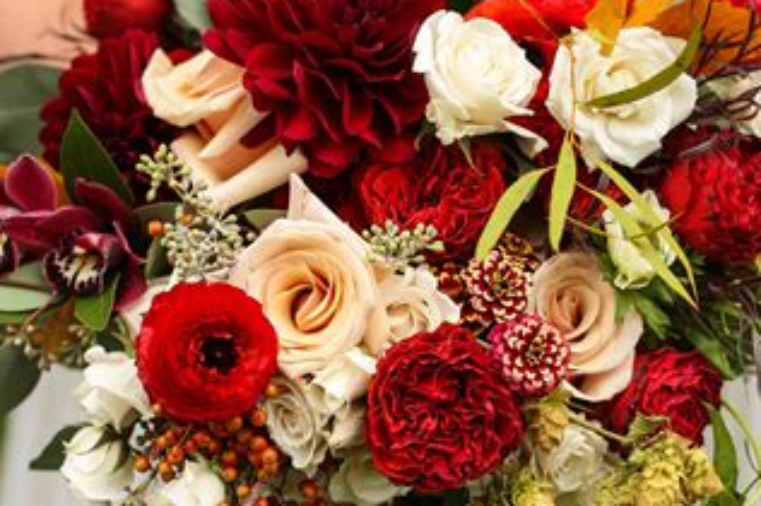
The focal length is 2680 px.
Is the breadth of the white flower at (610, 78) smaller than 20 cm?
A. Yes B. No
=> A.
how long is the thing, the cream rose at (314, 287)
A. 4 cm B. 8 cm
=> B.
